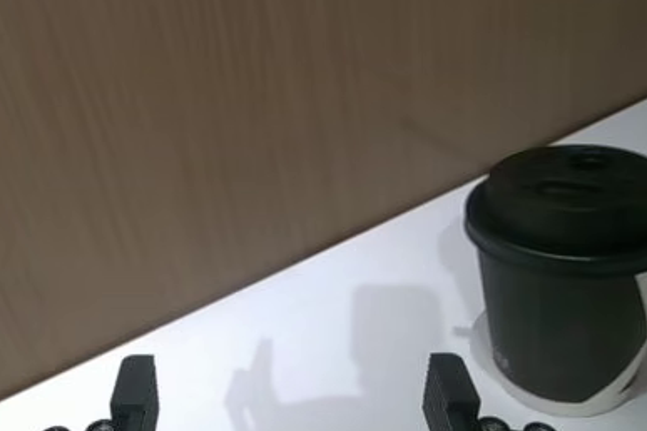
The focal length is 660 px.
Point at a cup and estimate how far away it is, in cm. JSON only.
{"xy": [579, 229], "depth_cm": 24.0}
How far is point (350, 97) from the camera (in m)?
0.407
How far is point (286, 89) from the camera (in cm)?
38.3
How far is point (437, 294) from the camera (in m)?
0.379
